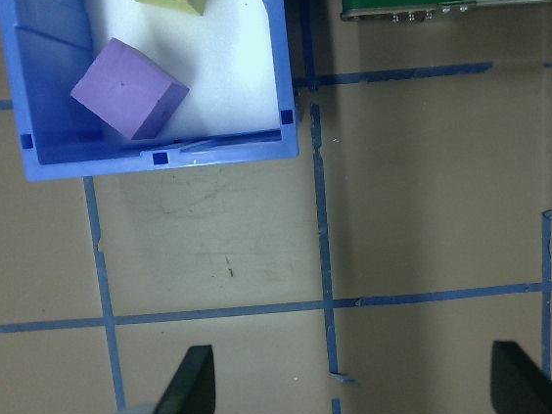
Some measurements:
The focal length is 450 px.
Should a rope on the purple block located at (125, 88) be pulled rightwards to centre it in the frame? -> Yes
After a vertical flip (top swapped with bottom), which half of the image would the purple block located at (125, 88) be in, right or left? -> Left
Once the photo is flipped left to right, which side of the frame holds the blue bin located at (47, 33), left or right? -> Right
